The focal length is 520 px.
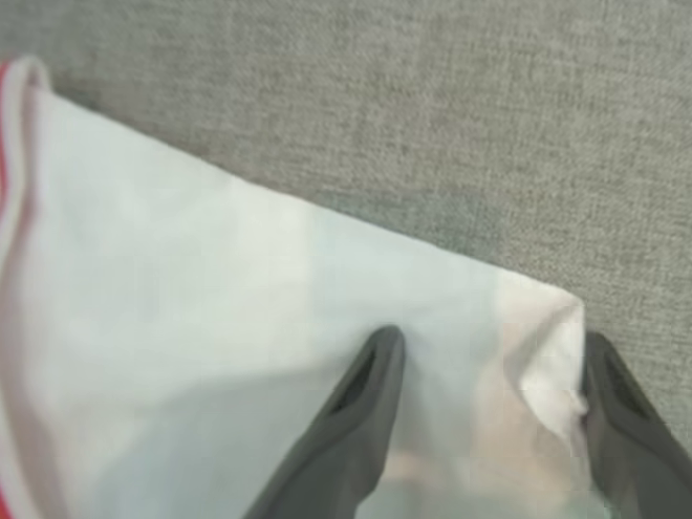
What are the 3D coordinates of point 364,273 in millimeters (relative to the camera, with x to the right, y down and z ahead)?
(4, 3, 98)

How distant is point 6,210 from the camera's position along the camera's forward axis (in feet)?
0.346

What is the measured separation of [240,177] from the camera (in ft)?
0.336

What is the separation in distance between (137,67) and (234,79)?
1.7 centimetres

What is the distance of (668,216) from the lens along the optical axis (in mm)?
89

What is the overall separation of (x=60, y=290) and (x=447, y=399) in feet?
0.240

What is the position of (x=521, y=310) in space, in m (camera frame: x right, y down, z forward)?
(0.033, 0.010, 0.093)

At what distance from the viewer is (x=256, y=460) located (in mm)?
100

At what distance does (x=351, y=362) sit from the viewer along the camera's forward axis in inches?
3.90

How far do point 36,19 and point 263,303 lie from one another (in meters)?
0.066

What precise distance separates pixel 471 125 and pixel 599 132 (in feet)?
0.081

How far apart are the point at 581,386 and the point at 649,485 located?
25 mm

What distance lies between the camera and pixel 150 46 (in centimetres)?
10.5

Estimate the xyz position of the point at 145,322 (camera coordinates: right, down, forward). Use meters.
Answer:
(-0.035, 0.012, 0.103)

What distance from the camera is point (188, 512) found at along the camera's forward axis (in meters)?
0.101

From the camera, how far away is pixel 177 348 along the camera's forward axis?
0.102m

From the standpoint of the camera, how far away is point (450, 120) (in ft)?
0.316

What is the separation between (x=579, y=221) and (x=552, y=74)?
1.11 inches
